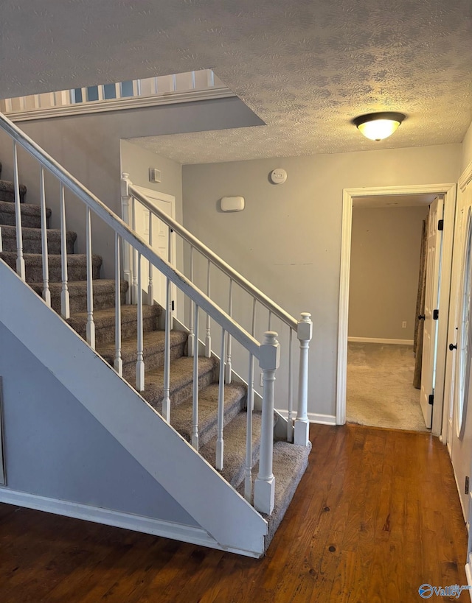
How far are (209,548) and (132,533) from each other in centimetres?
45

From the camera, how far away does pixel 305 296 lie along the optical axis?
150 inches

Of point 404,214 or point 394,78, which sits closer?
point 394,78

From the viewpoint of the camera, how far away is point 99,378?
2.16m

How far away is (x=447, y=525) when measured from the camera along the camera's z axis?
2.39 metres

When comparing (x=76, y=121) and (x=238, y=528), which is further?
(x=76, y=121)

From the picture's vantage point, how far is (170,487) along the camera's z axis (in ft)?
7.20

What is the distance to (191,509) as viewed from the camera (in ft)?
7.18

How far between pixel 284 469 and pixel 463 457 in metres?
1.07

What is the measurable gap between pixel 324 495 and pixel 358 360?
3.70 m

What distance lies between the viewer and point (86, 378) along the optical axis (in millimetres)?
2184

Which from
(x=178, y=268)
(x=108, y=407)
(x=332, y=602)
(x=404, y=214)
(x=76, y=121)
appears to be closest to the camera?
(x=332, y=602)

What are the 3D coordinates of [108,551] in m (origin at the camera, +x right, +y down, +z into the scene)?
(-0.64, 1.27, 2.18)

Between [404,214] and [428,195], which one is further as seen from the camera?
[404,214]

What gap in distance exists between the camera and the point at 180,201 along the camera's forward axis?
409 cm

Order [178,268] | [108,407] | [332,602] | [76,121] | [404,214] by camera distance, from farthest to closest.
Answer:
[404,214] > [178,268] > [76,121] > [108,407] > [332,602]

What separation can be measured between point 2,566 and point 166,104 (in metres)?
2.98

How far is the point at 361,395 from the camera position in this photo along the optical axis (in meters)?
4.61

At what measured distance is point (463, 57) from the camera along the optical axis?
1797mm

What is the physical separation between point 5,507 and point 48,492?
0.96 feet

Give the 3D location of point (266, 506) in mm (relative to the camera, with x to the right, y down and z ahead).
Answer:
(152, 1025, 2143)

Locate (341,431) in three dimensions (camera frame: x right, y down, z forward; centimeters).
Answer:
(90, 111, 367)

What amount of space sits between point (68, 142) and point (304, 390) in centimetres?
266
